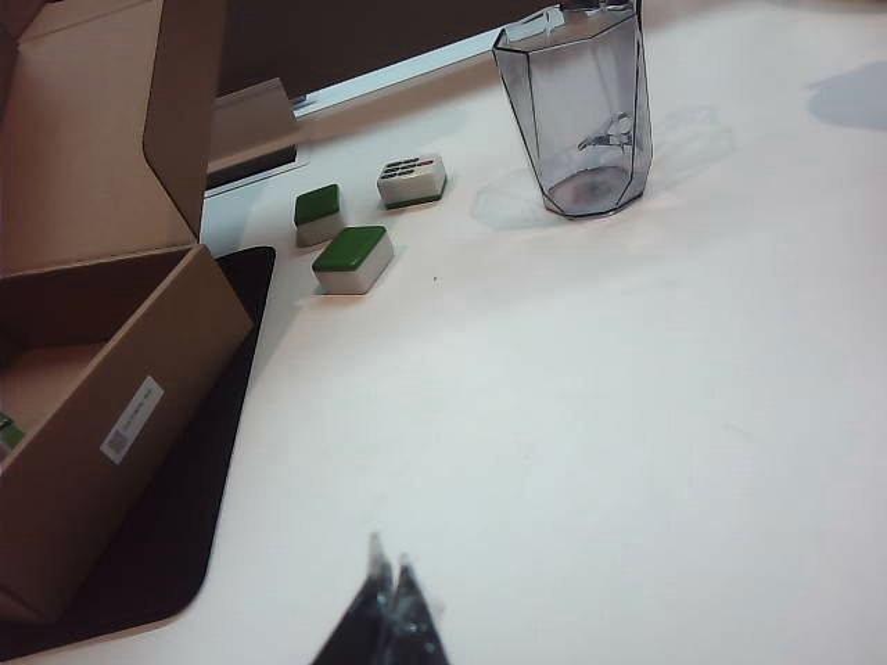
Operator: In which lateral direction, left or right, does the small cardboard box located at (90, 394) sit relative to the gripper?
Robot: left
Operator: What's the approach-axis offset to the small cardboard box located at (90, 394) from the fingertips, in mm?
Robot: 149 millimeters
